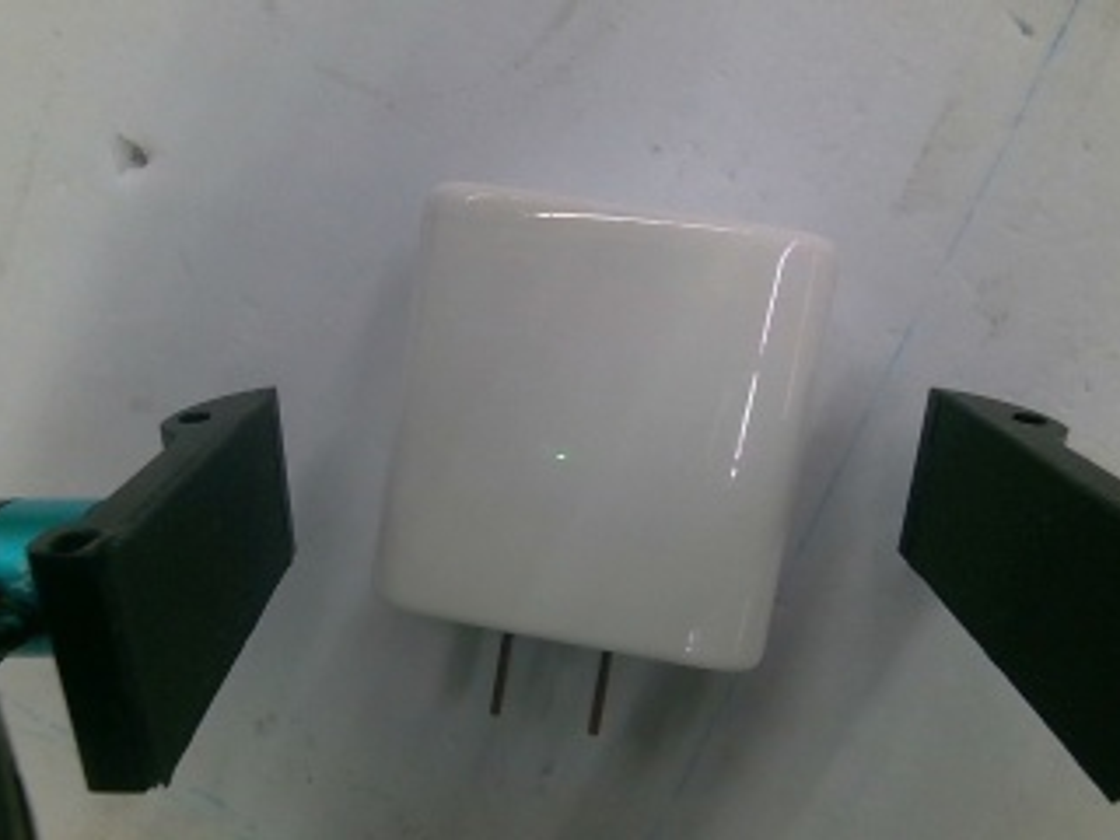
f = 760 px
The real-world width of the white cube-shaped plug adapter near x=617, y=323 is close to 4.3 cm.
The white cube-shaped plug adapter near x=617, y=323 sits 8.2 cm from the camera.
